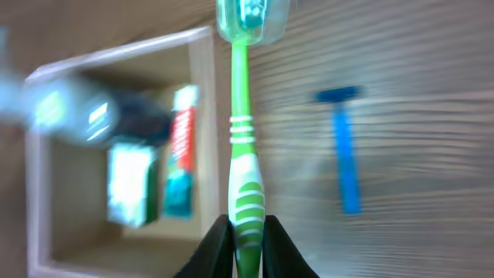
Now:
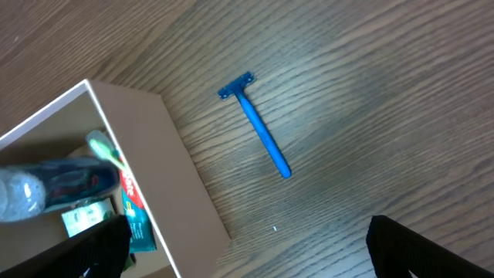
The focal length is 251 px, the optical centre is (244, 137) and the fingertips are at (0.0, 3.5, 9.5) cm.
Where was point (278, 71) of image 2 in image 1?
[388, 98]
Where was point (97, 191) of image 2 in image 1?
[153, 139]
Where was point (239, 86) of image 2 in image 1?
[339, 97]
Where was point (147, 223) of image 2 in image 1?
[188, 190]
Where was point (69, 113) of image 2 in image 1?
[164, 57]
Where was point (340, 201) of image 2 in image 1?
[397, 265]
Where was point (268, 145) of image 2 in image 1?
[346, 171]
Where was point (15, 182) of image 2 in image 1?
[99, 98]
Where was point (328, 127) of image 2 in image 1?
[419, 182]
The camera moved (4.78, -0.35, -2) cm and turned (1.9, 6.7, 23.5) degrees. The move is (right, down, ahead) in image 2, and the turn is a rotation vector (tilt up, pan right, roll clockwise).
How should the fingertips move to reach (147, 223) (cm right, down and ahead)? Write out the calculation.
In image 1: (188, 190)
Lens distortion: small
With the camera's turn undone = (188, 190) rotated by (-1.9, -6.7, -23.5) degrees = (185, 225)
Disparity in x = 185 - 147 = 38 px
Pixels from centre = 185 - 244 = -59 px
Depth = (focal length · move right - pixels from centre · move ahead) / disparity = (251 · 4.78 - (-59) · (-2)) / 38 = (1199.78 - 118) / 38 = 1081.78 / 38 = 28.5 cm
Right of the camera = (x - centre x) · depth / focal length = (147 - 244) · 28.5 / 251 = -11.0 cm
Down from the camera = (y - centre y) · depth / focal length = (223 - 137) · 28.5 / 251 = 9.8 cm
From the fingertips = (right, down, depth) - fingertips = (-11.0, 9.8, 28.5) - (0.0, 3.5, 9.5) = (-11.0, 6.3, 19.0) cm
Between the fingers? no
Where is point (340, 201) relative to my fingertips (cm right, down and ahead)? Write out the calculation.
In image 1: (397, 265)
Lens distortion: small
With the camera's turn undone = (397, 265) rotated by (-1.9, -6.7, -23.5) degrees = (398, 204)
Disparity in x = 398 - 340 = 58 px
Pixels from centre = 398 - 244 = 154 px
Depth = (focal length · move right - pixels from centre · move ahead) / disparity = (251 · 4.78 - 154 · (-2)) / 58 = (1199.78 - (-308)) / 58 = 1507.78 / 58 = 26.0 cm
Right of the camera = (x - centre x) · depth / focal length = (340 - 244) · 26.0 / 251 = 9.9 cm
Down from the camera = (y - centre y) · depth / focal length = (201 - 137) · 26.0 / 251 = 6.6 cm
From the fingertips = (right, down, depth) - fingertips = (9.9, 6.6, 26.0) - (0.0, 3.5, 9.5) = (9.9, 3.1, 16.5) cm
Between the fingers? no
